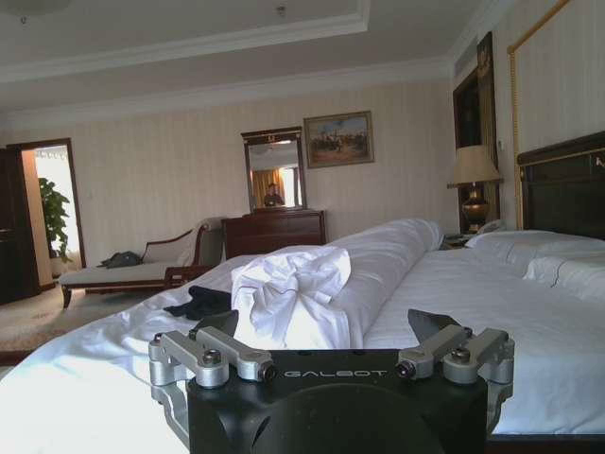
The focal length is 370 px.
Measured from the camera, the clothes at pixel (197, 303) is 123.6 centimetres away.
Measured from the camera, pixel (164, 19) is 308.6 centimetres away.
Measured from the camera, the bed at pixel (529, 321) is 107.5 centimetres away.
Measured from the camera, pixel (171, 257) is 470.2 centimetres away.
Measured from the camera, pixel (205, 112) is 458.8 centimetres away.
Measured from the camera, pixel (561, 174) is 213.3 centimetres away.
